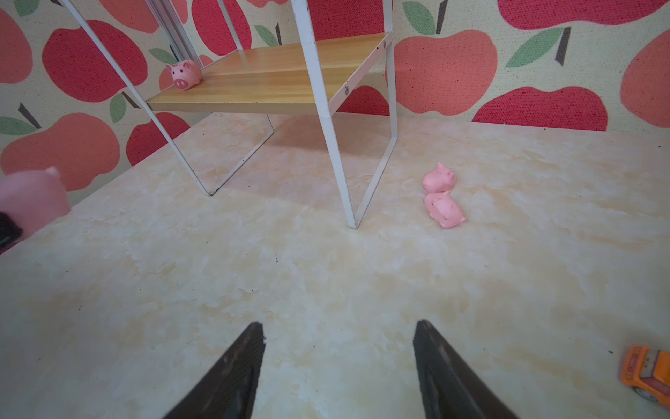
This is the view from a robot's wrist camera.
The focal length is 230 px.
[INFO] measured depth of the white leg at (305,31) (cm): 16.7
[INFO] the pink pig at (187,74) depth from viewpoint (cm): 31.0
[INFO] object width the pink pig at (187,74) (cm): 3.6
